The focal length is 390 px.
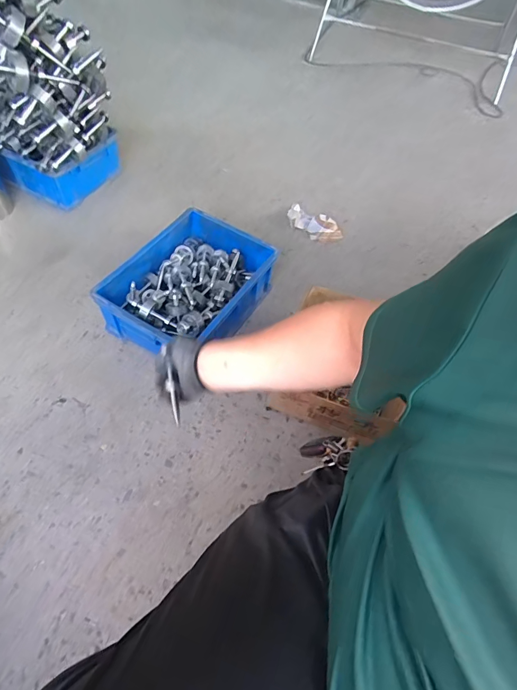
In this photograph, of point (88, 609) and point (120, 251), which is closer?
point (88, 609)

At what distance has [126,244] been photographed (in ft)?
4.087

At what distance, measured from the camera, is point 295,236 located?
4.400 feet

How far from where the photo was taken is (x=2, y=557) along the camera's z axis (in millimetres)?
731

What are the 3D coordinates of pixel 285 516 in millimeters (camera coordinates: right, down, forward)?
(29, 186, 425)

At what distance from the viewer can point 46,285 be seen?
1124 mm

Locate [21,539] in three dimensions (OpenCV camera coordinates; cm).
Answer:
(-45.4, 37.3, 75.0)

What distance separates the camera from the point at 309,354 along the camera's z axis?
48.4 cm

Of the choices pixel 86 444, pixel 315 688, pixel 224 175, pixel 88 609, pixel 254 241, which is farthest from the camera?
pixel 224 175

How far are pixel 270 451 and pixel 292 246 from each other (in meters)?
0.726

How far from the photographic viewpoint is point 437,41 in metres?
2.226

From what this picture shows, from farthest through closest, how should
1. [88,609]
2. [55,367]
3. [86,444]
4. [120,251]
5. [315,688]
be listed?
[120,251] > [55,367] > [86,444] > [88,609] > [315,688]

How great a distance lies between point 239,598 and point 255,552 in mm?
60

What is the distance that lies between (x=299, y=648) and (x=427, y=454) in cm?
22.2

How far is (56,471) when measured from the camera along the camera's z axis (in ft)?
2.695

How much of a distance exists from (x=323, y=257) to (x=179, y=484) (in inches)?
33.99

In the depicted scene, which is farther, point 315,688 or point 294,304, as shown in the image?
point 294,304

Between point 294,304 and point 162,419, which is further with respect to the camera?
point 294,304

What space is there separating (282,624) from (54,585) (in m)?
0.587

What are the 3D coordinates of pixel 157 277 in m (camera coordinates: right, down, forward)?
(-0.263, -0.175, 1.021)

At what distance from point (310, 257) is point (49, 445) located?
0.937 m

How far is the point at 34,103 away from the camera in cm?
94.1

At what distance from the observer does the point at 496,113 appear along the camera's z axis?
2.268 meters
